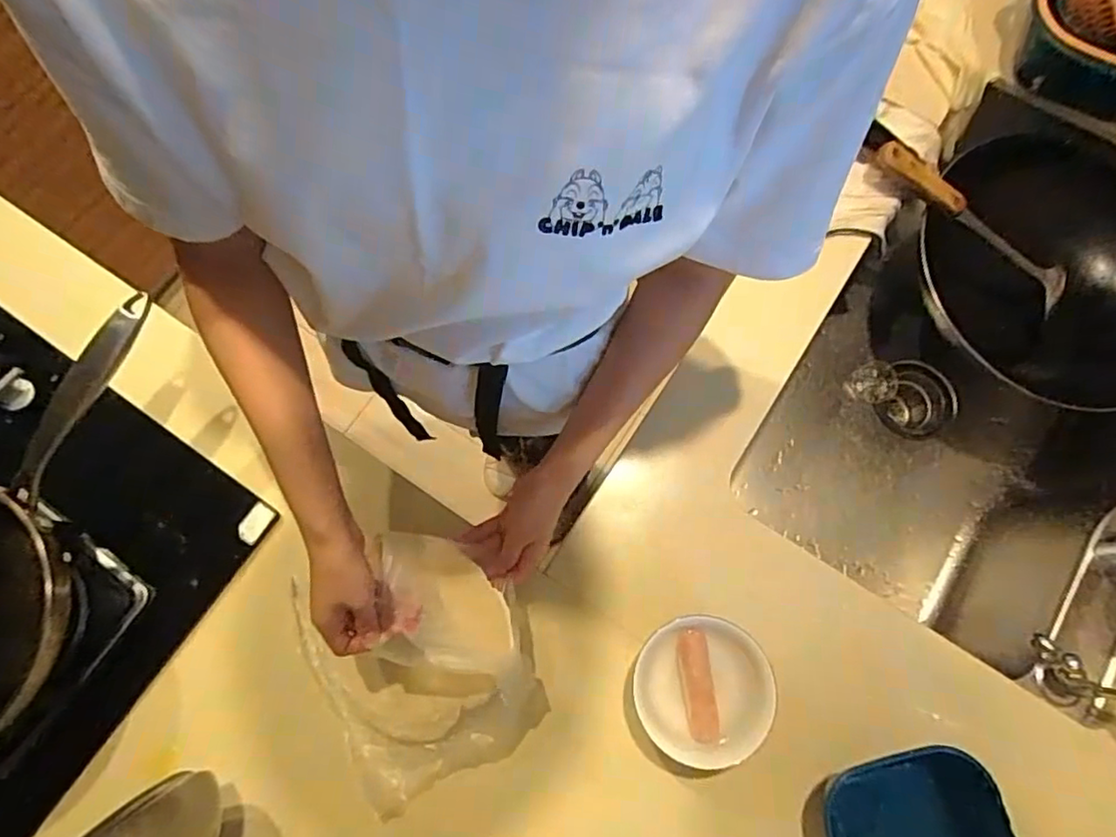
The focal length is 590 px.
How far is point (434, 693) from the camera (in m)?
0.522
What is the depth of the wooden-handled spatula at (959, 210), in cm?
70.0
